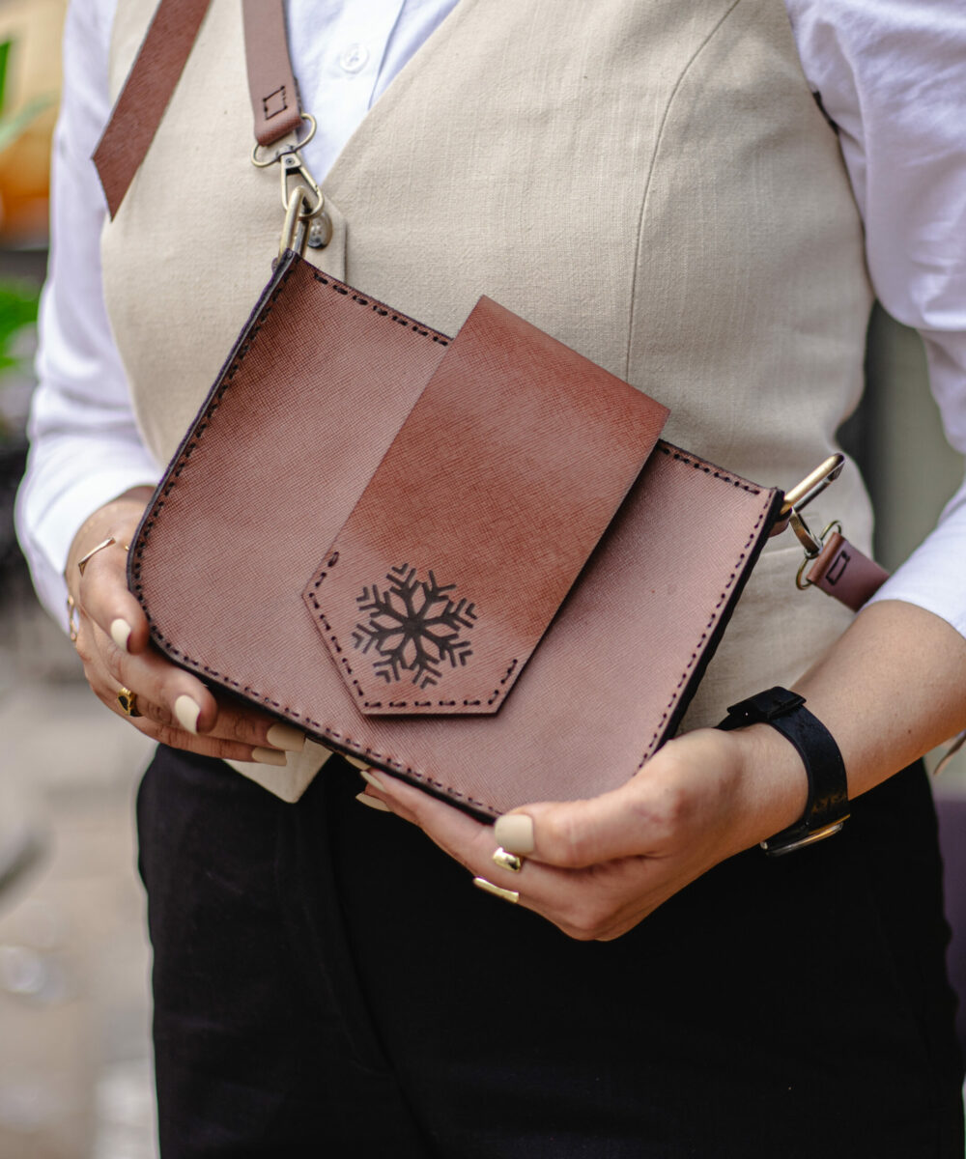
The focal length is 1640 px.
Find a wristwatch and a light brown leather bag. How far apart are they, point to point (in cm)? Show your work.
Wristwatch: at (813, 758), depth ≈ 60.8 cm
Light brown leather bag: at (444, 550), depth ≈ 61.7 cm
Offset across the image ≈ 15.8 cm
Depth offset = 61.7 − 60.8 = 0.9 cm
Distance = √(offset across the image² + depth offset²) = √(15.8² + 0.9²) = 15.8 cm
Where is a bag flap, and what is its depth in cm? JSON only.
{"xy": [478, 521], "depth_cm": 61.8}
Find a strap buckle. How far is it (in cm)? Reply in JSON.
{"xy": [298, 195], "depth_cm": 63.0}
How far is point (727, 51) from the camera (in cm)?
63.5
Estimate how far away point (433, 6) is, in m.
0.660
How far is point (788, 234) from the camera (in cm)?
65.3
